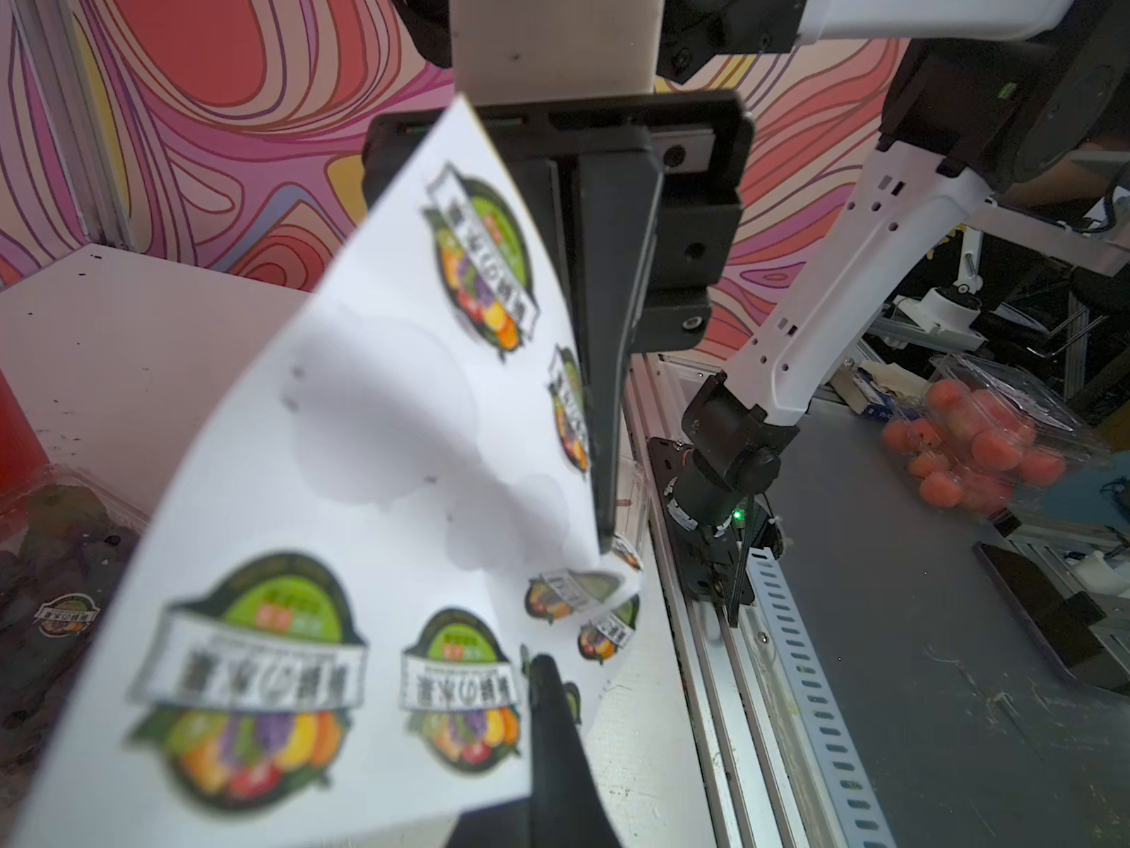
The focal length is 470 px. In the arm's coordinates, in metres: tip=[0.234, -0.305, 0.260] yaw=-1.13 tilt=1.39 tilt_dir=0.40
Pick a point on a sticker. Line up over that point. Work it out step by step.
Sticker: at (255, 663)
Going straight down, the gripper lands: below the picture
Offset right in the picture ≈ -0.039 m
Offset up in the picture ≈ -0.020 m, ignoring height (the point only appears above the landing spot because of the viewpoint)
Picture right, in the arm's axes = (cos(yaw), sin(yaw)) = (cos(-1.13), sin(-1.13)) = (0.427, -0.904)
Picture up, in the arm's axes = (-sin(yaw), cos(yaw)) = (0.904, 0.427)
Move = offset right × picture right + offset up × picture up = -0.039 × (0.427, -0.904) + (-0.020) × (0.904, 0.427) = (-0.035, 0.027) m
Target = tip + move = (0.234, -0.305) + (-0.035, 0.027) = (0.199, -0.278) m
Distance to move = √((-0.035)² + 0.027²) = 0.044 m
Lined up before the move (within 0.02 m)? 0.044 ≥ 0.02, so no
